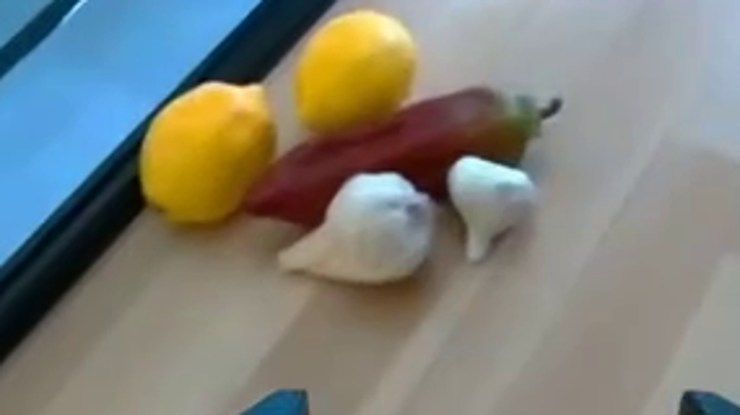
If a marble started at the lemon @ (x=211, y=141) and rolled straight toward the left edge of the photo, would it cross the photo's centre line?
no
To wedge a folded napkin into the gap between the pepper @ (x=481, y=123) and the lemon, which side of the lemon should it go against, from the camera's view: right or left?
right
